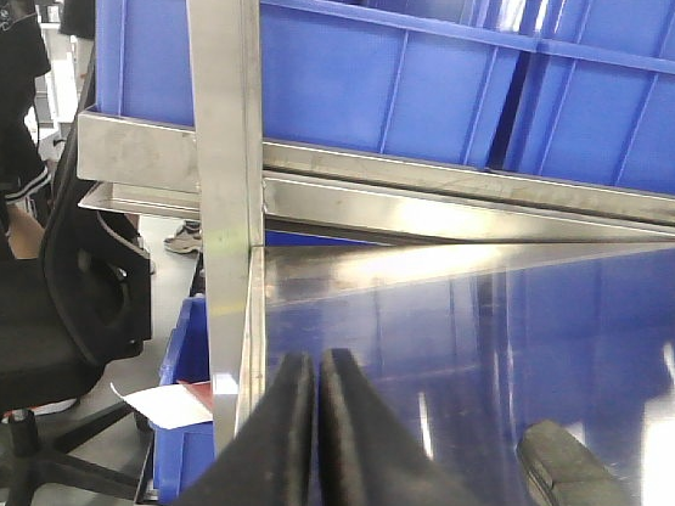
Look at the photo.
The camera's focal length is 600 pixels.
Q: In three-dimensional space, how far apart are point x=118, y=500 and point x=409, y=231?
A: Approx. 107.5cm
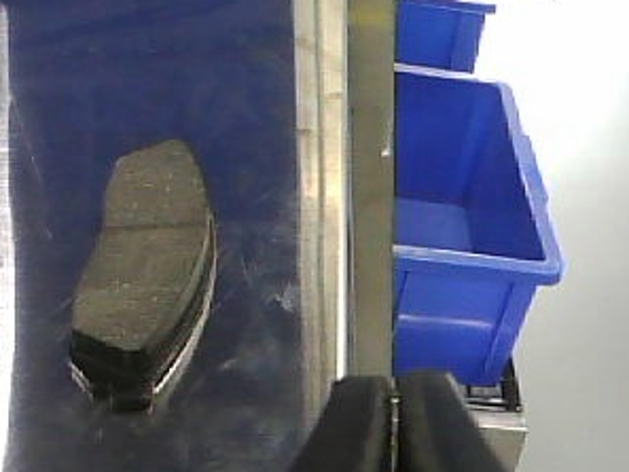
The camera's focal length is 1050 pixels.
Q: In three-dimensional space, how far apart are point x=401, y=384 and point x=272, y=3?
A: Approx. 39.1cm
